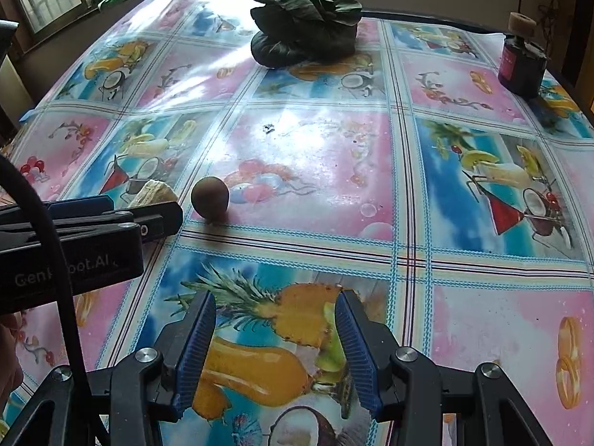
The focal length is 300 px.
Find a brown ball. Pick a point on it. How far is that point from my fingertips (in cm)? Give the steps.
Where the fingertips would meet: pixel (273, 305), depth ≈ 12.9 cm
Brown ball: pixel (211, 192), depth ≈ 16.9 cm
Ahead = object depth − fingertip depth = 16.9 − 12.9 = 4.0 cm
Right of the fingertips ≈ -3.6 cm
Down from the fingertips ≈ -5.4 cm
Straight-line distance = √(ahead² + right² + down²) = √(4.0² + (-3.6)² + (-5.4)²) = 7.6 cm
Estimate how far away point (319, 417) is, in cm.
11.1
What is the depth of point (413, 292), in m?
0.137
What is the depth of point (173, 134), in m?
0.254
